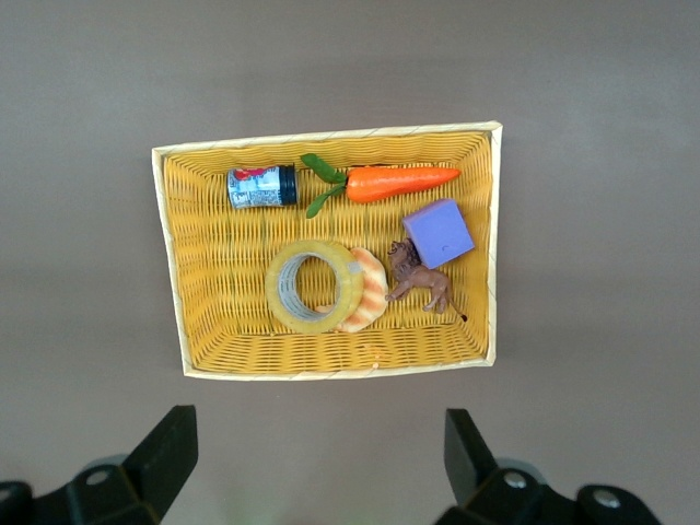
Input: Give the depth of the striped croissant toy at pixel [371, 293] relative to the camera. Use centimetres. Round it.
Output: Approximately 53 centimetres.
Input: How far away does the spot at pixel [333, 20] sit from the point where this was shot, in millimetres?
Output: Approximately 501 millimetres.
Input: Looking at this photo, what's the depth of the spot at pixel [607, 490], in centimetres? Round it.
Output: Approximately 10 centimetres.
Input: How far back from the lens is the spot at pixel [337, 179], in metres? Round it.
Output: Approximately 0.51 metres.
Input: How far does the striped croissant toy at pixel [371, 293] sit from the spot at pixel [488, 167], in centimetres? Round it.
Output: Approximately 20 centimetres.
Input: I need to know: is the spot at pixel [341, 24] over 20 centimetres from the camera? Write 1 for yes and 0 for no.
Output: 1
